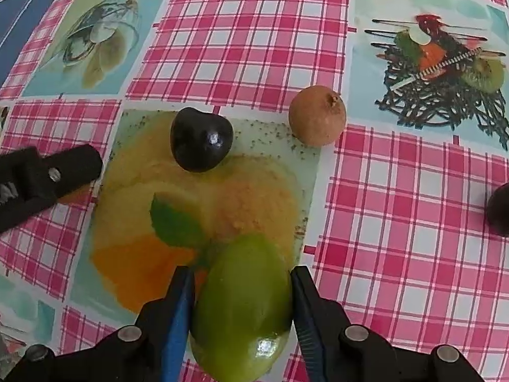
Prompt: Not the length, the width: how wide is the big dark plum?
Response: The width of the big dark plum is 2.8 centimetres.

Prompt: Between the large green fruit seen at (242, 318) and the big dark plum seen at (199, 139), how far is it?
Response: The real-world distance between the big dark plum and the large green fruit is approximately 7.7 centimetres.

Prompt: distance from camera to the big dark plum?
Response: Looking through the camera, the big dark plum is about 13.2 centimetres away.

